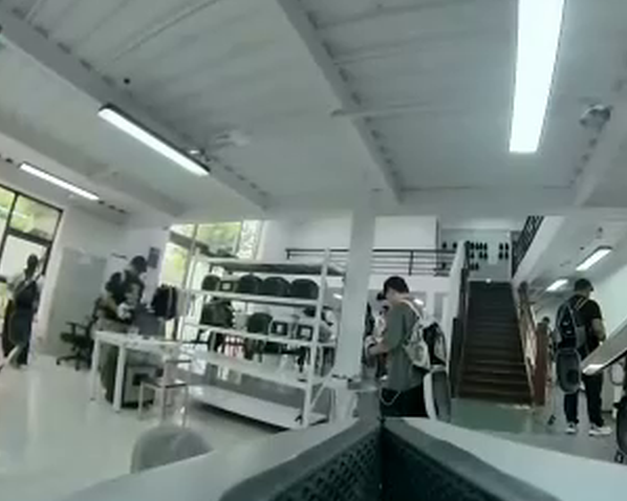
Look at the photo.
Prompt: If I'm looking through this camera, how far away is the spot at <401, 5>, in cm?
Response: Estimated at 145.4 cm.

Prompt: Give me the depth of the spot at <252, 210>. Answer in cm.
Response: Looks like 465.1 cm.

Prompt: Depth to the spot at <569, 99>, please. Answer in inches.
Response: It's roughly 65.3 in from the lens.

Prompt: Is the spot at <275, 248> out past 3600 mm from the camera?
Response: yes

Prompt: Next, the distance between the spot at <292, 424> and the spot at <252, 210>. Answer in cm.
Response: About 295.0 cm, straight-line.

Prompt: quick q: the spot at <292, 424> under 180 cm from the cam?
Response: no

